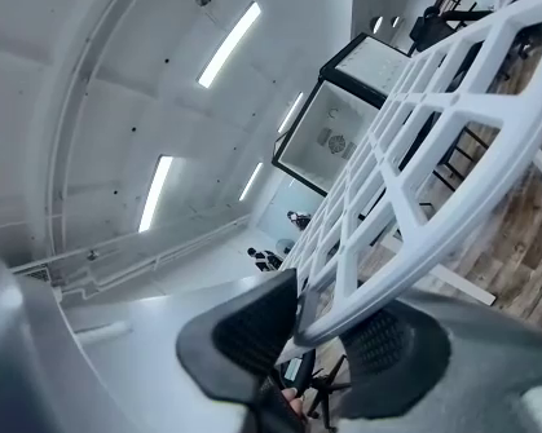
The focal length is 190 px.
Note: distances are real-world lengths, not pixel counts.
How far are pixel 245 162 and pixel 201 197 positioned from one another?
1423 millimetres

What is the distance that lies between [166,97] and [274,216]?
12.633ft

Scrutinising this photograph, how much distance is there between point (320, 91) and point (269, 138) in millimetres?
4434

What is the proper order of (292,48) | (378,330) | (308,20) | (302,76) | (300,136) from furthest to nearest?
(302,76)
(292,48)
(308,20)
(300,136)
(378,330)

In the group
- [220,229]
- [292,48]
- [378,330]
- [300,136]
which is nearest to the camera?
[378,330]

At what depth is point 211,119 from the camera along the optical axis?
3231 mm

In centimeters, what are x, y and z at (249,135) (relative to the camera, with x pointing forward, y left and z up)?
(438.6, 56.8, 188.1)

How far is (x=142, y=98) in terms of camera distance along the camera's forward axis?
2088 mm

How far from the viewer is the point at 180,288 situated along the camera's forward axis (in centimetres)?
366.0

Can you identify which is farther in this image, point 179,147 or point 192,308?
point 179,147

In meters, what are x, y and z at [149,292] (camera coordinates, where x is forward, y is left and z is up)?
(3.264, 2.112, -1.353)

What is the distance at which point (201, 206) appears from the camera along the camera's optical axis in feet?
15.58

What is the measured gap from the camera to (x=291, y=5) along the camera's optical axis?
205.8cm

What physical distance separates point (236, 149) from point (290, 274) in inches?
183.26

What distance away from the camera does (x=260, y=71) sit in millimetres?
3062

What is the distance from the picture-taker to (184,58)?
2048 millimetres

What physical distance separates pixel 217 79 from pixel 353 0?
253.9 cm

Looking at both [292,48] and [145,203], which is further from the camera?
[292,48]

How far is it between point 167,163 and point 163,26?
1.64 meters

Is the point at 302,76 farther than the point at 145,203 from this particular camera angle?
Yes

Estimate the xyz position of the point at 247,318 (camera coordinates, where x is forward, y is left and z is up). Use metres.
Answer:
(0.080, 0.010, -0.042)

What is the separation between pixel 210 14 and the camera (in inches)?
66.98

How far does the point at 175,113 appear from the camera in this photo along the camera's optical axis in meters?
2.60
